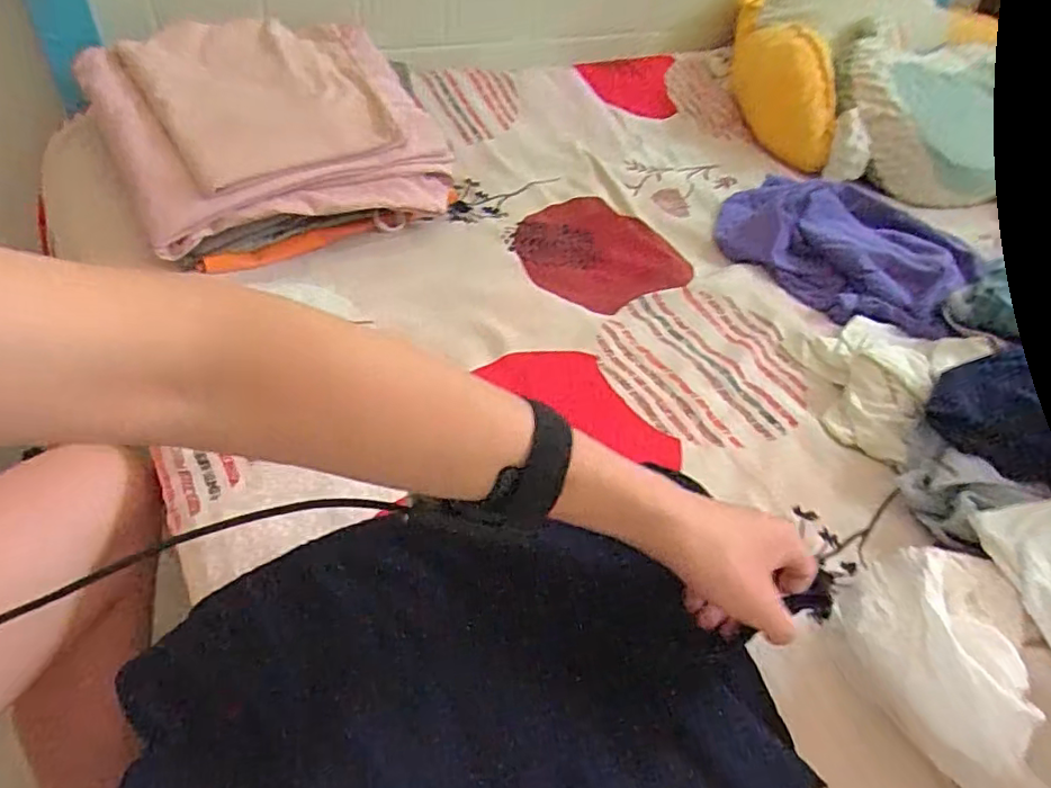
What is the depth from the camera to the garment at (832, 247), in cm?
80.7
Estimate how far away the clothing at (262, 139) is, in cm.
72.7
